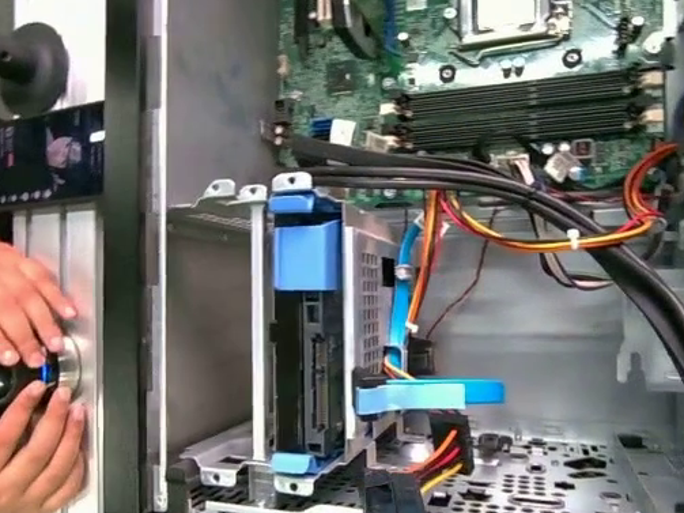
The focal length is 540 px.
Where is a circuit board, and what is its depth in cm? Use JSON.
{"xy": [551, 15], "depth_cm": 32.0}
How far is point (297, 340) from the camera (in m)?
0.221
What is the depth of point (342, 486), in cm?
24.5
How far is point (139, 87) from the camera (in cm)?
22.6
